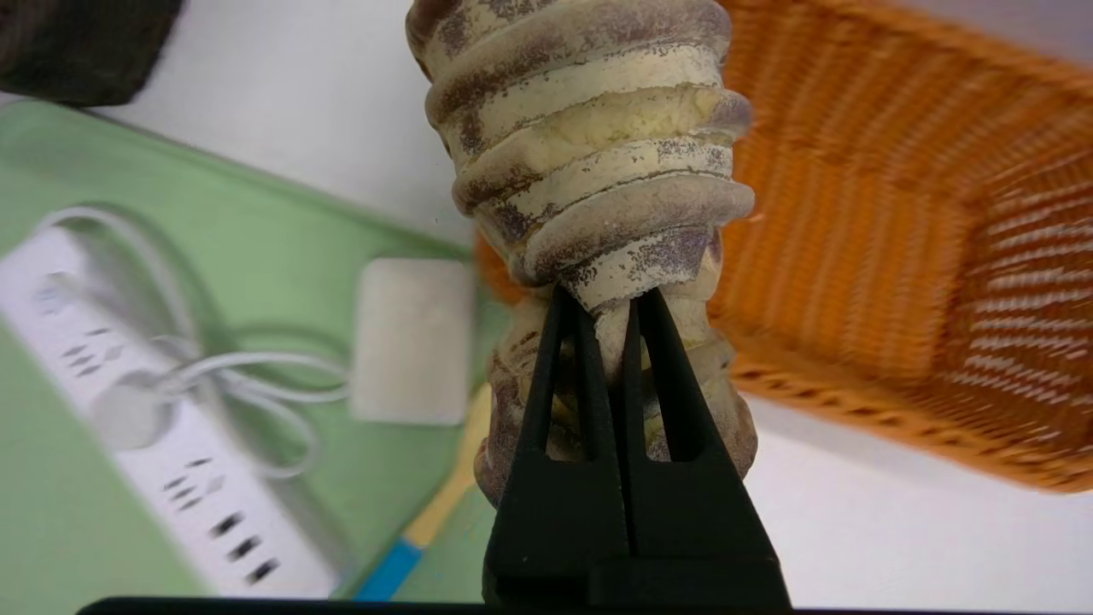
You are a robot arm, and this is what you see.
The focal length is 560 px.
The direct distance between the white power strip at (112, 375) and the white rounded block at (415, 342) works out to 14.9 centimetres.
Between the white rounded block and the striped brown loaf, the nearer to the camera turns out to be the striped brown loaf.
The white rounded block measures 6.1 centimetres across.
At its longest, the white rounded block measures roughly 8.5 centimetres.
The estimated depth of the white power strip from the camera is 27.1 centimetres.
